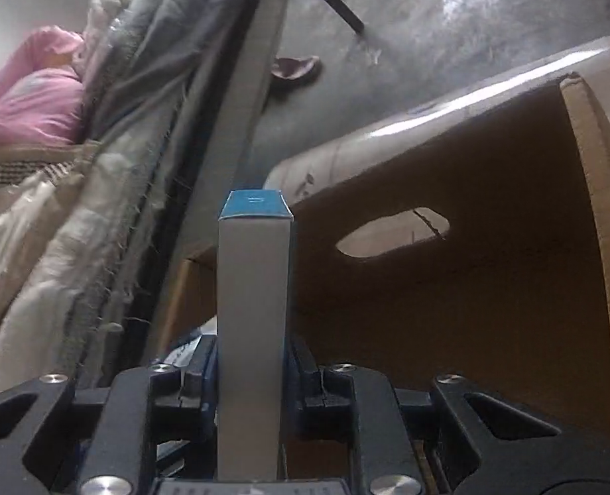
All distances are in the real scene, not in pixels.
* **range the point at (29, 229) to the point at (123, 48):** 35.4 centimetres
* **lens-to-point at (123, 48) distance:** 75.2 centimetres
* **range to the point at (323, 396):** 9.6 centimetres
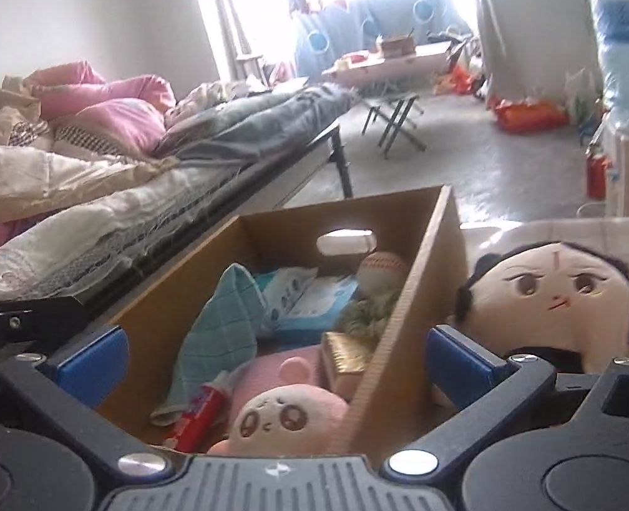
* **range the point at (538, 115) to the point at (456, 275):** 215.4 centimetres
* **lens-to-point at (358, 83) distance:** 263.6 centimetres
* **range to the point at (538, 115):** 218.0 centimetres
